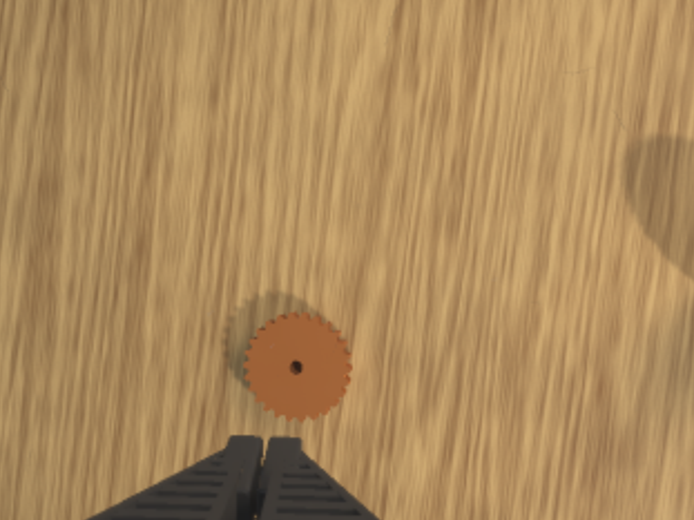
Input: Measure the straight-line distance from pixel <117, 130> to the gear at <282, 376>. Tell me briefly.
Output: 0.128 m
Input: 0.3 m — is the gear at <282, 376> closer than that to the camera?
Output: Yes
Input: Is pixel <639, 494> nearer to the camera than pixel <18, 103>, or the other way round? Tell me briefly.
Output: Pixel <639, 494>, by the look of it.
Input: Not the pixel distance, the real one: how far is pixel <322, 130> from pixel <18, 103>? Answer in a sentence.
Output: The distance is about 0.140 m.
